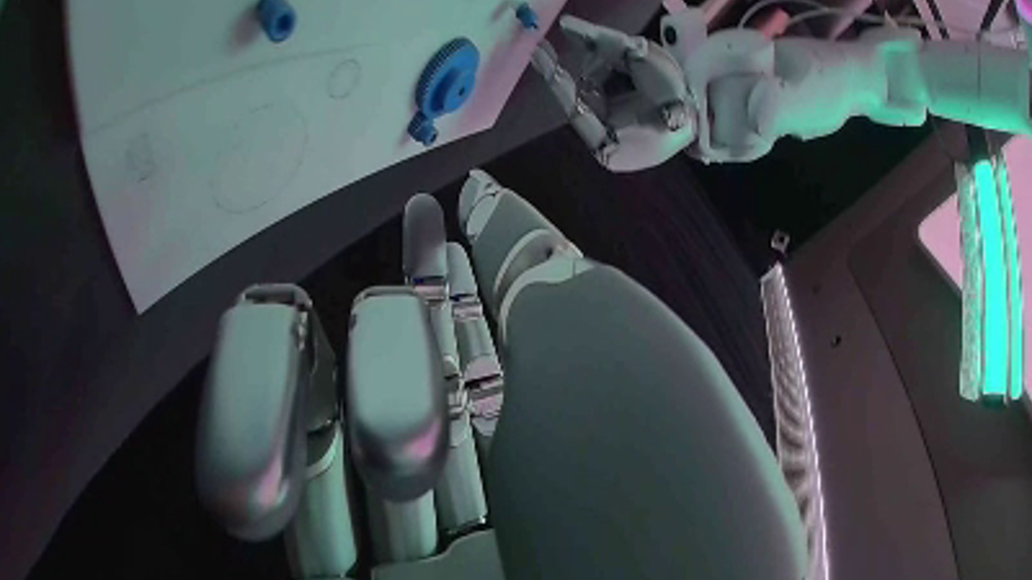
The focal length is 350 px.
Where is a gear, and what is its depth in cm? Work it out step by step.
Position in the image: (447, 86)
Opposite edges: (421, 108), (478, 51)
Apparent size = √((478 - 421)² + (108 - 51)²) = 81 px
True size ≈ 5.9 cm
Depth = focal length × true size / apparent size = 350 × 5.9 / 81 = 25.5 cm
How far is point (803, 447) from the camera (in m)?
1.802
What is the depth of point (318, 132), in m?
0.175
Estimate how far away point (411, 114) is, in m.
0.251
